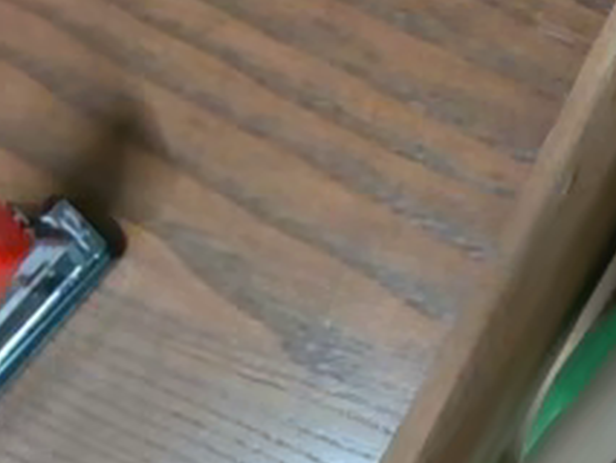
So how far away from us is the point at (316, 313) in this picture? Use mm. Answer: around 197 millimetres
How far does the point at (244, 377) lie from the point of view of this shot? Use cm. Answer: around 20.2 centimetres
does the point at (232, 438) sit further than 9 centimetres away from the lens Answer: yes
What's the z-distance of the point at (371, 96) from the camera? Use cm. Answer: around 19.4 centimetres
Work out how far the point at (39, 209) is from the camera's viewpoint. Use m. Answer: around 0.216 metres
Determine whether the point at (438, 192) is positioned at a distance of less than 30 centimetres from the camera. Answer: yes
